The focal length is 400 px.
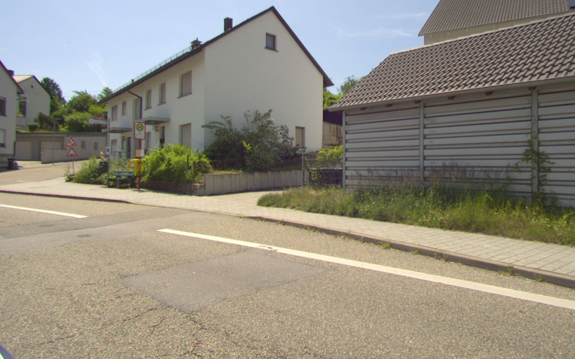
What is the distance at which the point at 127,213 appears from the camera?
451 inches

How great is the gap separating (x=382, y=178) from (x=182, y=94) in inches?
621

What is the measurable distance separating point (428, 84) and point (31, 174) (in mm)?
33930

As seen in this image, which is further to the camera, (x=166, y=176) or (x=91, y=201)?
(x=166, y=176)

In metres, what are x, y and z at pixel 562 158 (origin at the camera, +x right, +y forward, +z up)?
(5.19, 7.19, 0.38)

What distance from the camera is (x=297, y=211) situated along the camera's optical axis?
423 inches

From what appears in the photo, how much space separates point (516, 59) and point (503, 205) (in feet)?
10.6

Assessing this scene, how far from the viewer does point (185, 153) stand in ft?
55.8

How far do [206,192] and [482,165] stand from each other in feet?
33.2

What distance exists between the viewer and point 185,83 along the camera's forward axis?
22087mm

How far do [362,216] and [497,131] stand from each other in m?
3.41

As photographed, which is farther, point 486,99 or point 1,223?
point 1,223

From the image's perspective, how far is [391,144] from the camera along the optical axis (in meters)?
10.00

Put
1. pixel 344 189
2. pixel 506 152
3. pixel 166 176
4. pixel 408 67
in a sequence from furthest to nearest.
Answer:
pixel 166 176
pixel 344 189
pixel 408 67
pixel 506 152

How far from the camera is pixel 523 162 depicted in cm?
768

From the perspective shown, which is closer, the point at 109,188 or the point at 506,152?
the point at 506,152

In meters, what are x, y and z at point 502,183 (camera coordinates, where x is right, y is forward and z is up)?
(4.43, 7.96, -0.10)

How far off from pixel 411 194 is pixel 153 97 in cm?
2104

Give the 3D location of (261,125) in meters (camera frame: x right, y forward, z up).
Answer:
(-1.38, 22.11, 2.93)

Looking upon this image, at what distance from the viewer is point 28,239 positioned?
26.1 ft

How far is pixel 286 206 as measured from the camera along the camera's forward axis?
11.4m

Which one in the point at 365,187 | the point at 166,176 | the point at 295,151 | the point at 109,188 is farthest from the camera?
the point at 295,151

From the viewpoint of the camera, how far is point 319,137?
82.6 ft
